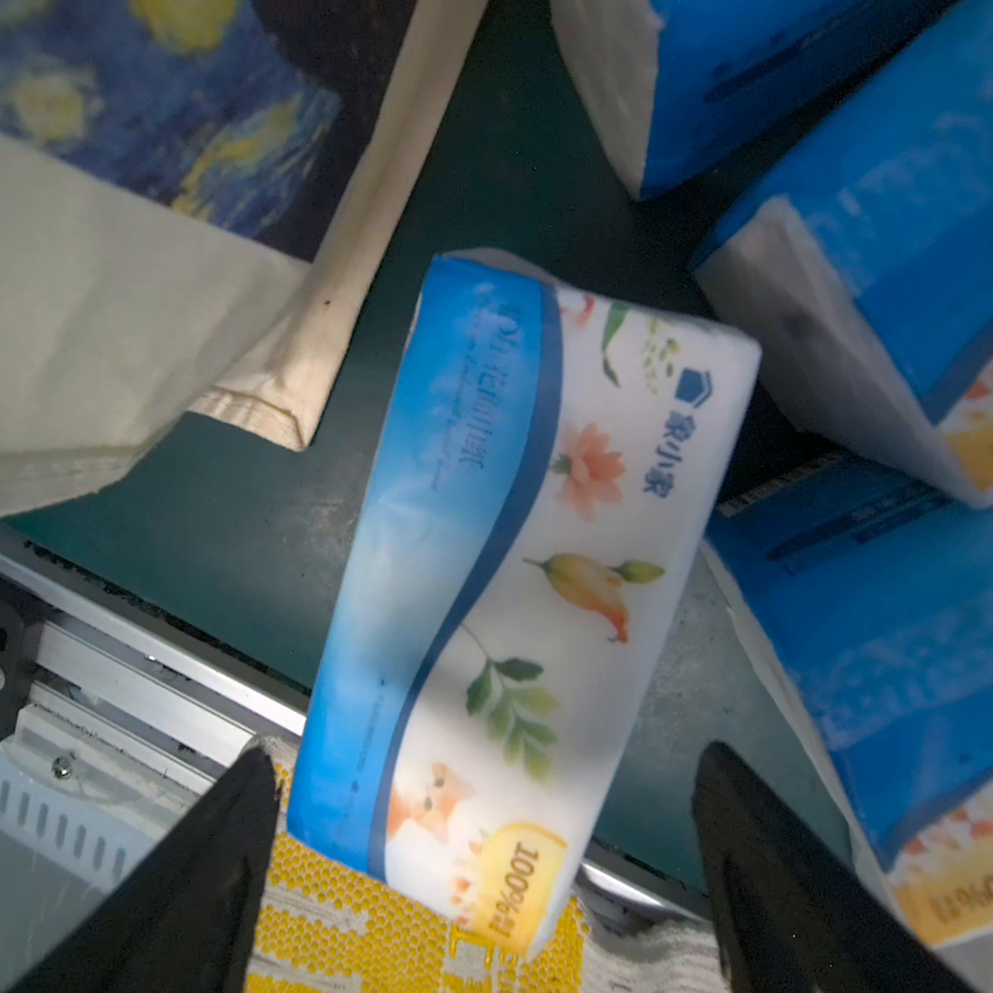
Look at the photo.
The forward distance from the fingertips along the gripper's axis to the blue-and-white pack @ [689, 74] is 74 mm.
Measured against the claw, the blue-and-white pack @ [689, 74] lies right.
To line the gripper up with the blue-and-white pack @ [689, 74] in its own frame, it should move 44 mm right and 106 mm up.
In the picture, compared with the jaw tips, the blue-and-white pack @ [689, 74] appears higher.
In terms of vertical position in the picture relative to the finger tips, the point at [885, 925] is further down.
